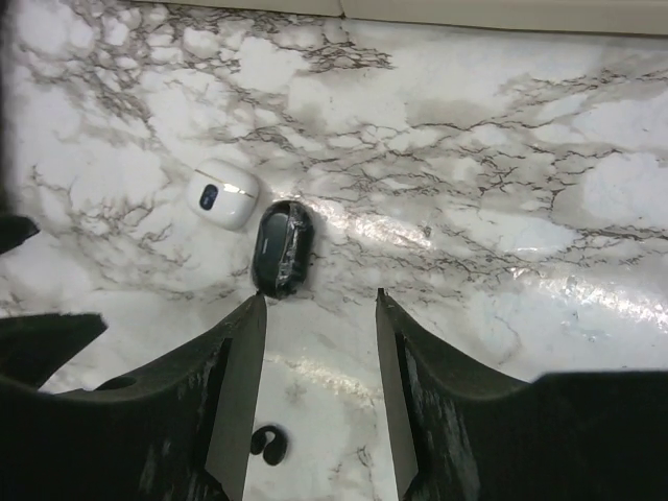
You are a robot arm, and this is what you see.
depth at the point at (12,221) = 22 centimetres
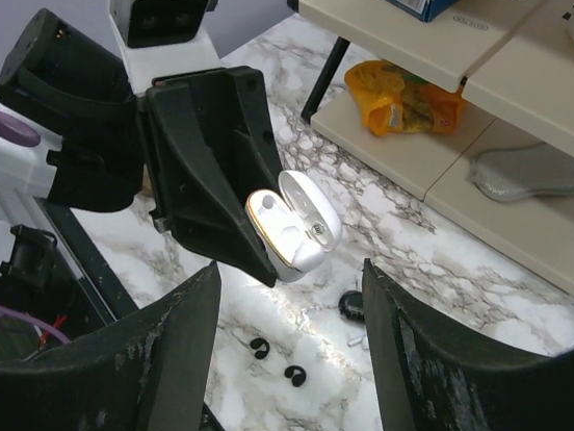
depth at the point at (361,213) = 61 centimetres
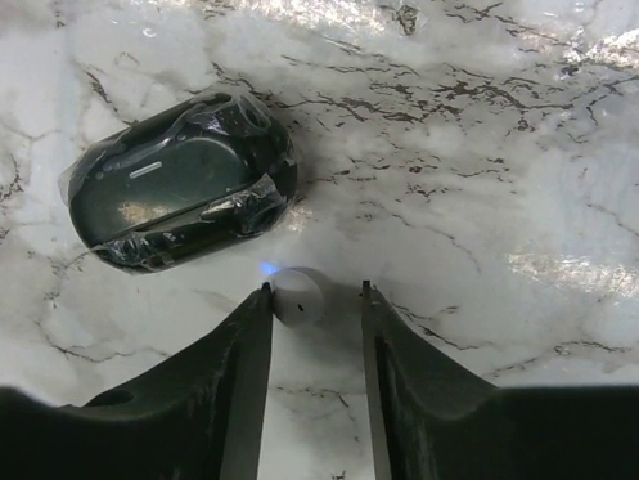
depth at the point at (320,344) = 16 centimetres
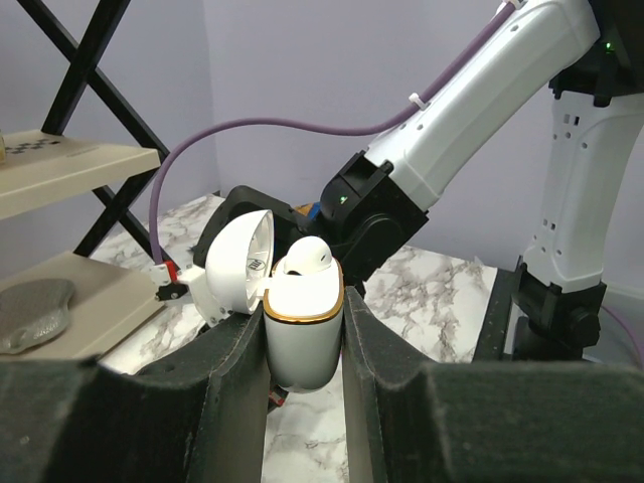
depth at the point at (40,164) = 45 centimetres
